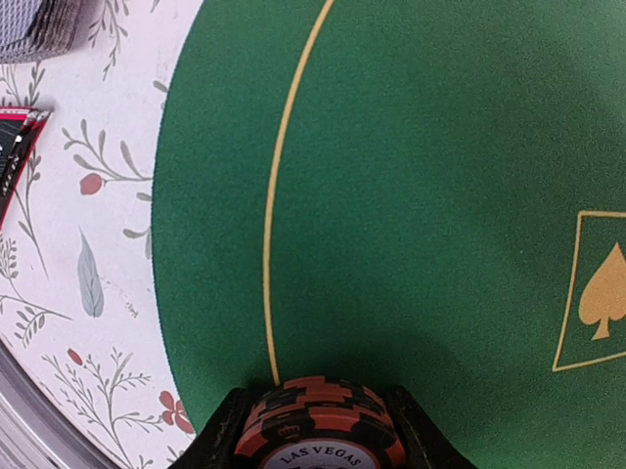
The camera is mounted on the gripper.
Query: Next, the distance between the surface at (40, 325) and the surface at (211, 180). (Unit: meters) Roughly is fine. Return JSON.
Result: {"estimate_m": 0.10}
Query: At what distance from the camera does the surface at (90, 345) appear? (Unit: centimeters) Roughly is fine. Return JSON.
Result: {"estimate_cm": 10}
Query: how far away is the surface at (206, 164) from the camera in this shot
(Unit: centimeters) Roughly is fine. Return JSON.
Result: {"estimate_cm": 9}
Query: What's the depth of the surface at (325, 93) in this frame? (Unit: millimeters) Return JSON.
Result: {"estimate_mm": 82}
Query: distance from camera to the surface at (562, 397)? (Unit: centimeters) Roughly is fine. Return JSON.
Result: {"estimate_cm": 9}
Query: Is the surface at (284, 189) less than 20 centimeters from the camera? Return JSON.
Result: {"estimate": true}
